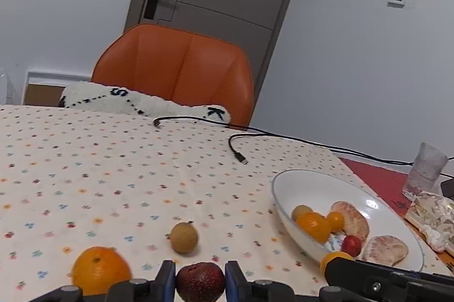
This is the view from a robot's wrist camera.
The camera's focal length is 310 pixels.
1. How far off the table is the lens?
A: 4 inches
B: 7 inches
B
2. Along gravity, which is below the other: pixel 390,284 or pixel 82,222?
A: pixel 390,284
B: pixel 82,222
B
